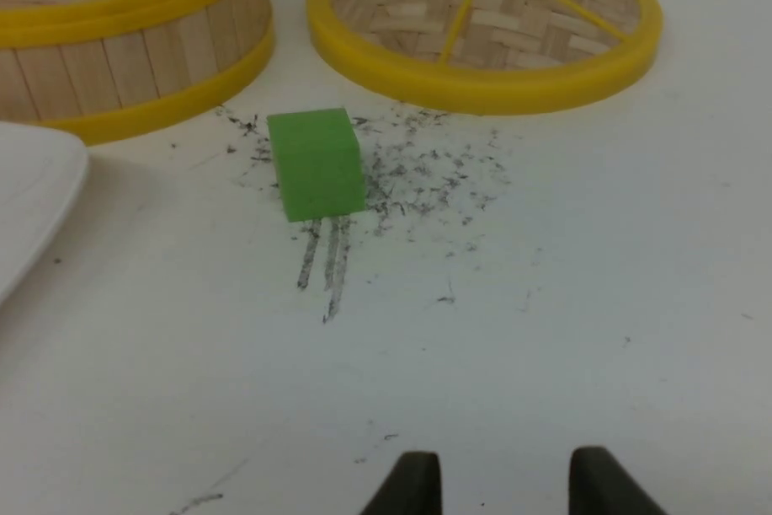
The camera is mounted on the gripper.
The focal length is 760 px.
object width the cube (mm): 35
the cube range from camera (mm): 326
